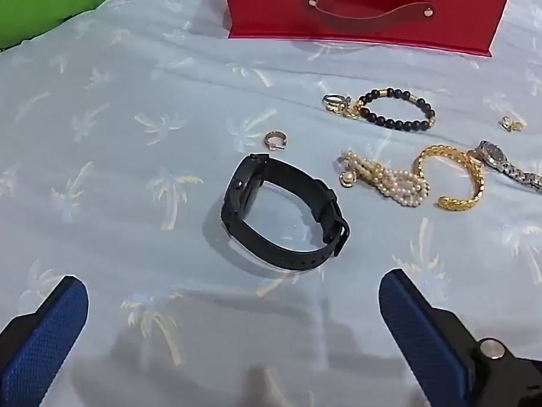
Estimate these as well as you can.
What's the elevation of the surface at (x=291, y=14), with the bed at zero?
Approximately 2.8 centimetres.
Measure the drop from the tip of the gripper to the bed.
Approximately 8.2 centimetres.
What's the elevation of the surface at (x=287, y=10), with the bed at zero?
Approximately 3.3 centimetres.
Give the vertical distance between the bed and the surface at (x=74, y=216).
Approximately 0.0 centimetres.
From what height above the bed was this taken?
Approximately 20.3 centimetres.
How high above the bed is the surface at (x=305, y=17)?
Approximately 2.4 centimetres.
